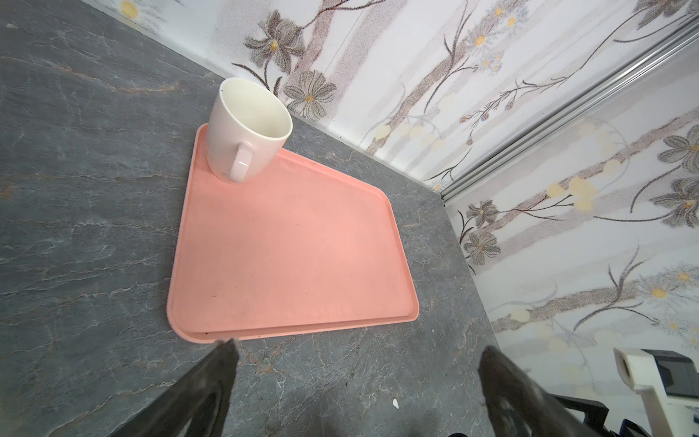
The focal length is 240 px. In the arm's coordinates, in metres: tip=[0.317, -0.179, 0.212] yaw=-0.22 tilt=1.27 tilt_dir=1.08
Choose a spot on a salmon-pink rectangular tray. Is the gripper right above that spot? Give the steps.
Salmon-pink rectangular tray: pixel (289, 257)
Where the gripper would land: (201, 403)
Gap right in the picture ≈ 0.052 m
Gap up in the picture ≈ 0.153 m
Picture right, in the arm's axes = (cos(yaw), sin(yaw)) = (cos(-0.22), sin(-0.22)) = (0.976, -0.218)
Picture up, in the arm's axes = (-sin(yaw), cos(yaw)) = (0.218, 0.976)
Move = gap right × picture right + gap up × picture up = 0.052 × (0.976, -0.218) + 0.153 × (0.218, 0.976) = (0.084, 0.138) m
New position = tip + move = (0.317, -0.179) + (0.084, 0.138) = (0.401, -0.041) m
Length of the move = √(0.084² + 0.138²) = 0.162 m
Lined up (within 0.02 m)? 0.162 ≥ 0.02, so no
